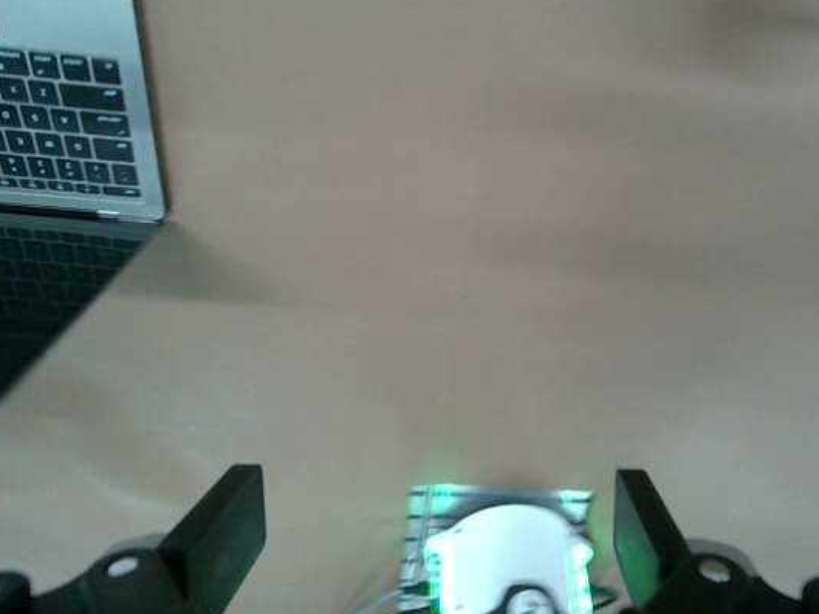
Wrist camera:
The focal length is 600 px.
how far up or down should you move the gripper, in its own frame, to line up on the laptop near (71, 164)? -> Go 3.9 inches up.
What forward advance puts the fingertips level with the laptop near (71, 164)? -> Still 11.1 inches.
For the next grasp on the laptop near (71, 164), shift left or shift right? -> That's left.
